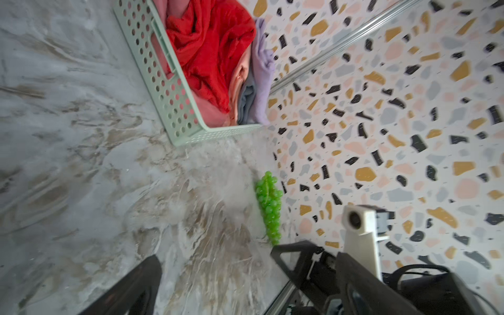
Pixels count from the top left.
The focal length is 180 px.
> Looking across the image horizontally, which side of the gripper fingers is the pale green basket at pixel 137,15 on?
Left
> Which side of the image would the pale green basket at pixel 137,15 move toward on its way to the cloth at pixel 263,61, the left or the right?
Right
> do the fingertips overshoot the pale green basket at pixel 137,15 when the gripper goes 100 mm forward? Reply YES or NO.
NO
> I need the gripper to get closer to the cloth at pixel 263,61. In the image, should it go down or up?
Up
